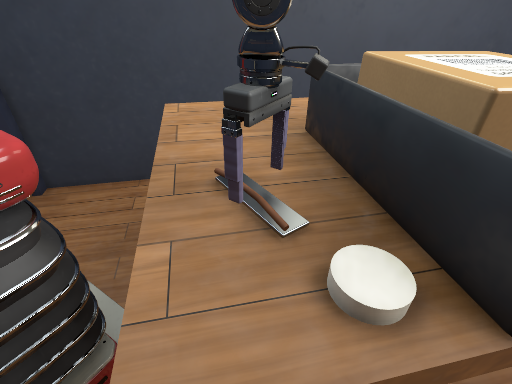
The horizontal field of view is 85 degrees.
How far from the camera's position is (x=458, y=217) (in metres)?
0.354

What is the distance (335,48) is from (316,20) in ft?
0.735

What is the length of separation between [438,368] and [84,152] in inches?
84.28

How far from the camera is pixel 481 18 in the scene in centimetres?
196.4

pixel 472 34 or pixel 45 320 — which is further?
pixel 472 34

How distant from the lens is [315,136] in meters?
0.758

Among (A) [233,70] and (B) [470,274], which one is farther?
(A) [233,70]

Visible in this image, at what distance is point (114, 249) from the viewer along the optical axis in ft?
4.864

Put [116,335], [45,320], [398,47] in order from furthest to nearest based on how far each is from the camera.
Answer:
[398,47] > [116,335] > [45,320]

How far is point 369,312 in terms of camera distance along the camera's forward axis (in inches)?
12.24

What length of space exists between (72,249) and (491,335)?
170.7 cm

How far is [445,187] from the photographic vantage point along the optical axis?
368 mm

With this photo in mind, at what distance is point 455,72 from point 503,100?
0.103 m

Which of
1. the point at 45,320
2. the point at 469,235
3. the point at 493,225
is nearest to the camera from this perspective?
the point at 493,225

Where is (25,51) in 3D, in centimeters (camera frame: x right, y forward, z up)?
(-126.4, 152.7, 77.0)

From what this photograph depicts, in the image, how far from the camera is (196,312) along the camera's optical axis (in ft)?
1.082

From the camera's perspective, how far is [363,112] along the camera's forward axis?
53.0 centimetres

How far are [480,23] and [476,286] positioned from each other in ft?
8.162

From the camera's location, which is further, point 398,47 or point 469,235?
point 398,47

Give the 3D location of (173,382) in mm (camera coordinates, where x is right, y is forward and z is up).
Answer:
(-79, 268, -183)

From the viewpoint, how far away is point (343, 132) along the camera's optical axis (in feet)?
2.003

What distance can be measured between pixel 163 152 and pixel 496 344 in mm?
680

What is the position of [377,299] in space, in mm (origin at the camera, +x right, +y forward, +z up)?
(135, 309, -119)
